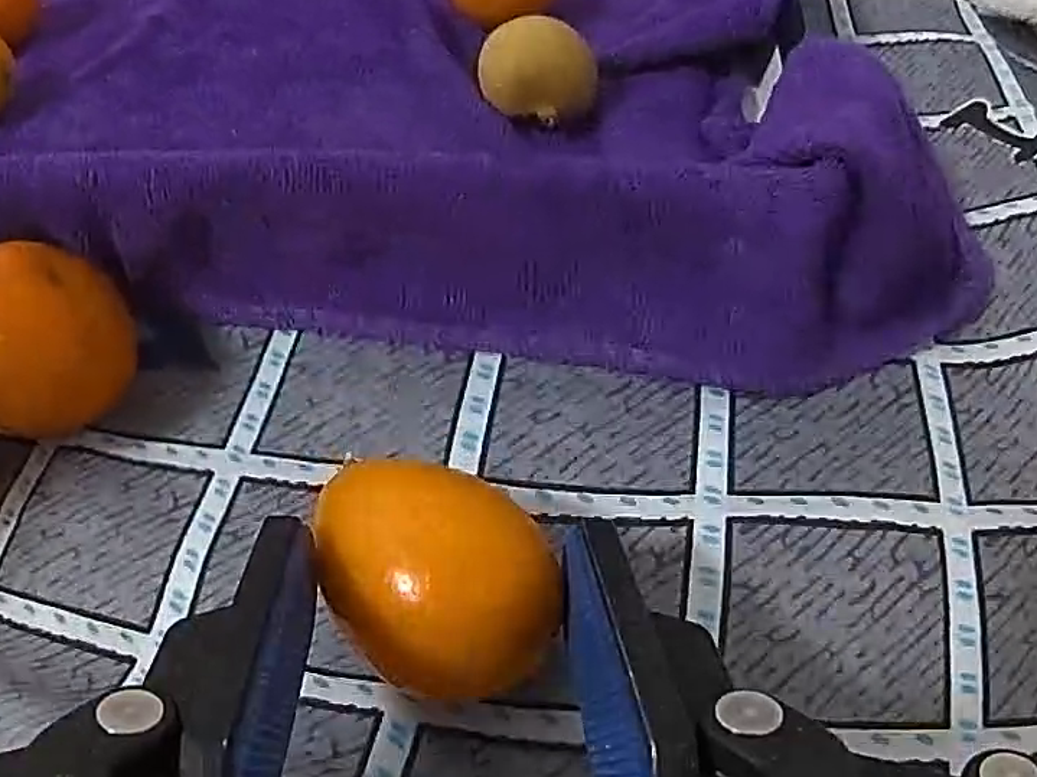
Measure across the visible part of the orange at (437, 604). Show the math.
Physical size ≈ 3.2 cm
Edges: (437, 464), (437, 701)
Apparent size = 701 - 464 = 237 px
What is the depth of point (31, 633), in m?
0.137
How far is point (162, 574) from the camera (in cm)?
14.4
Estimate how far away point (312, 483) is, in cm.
15.5
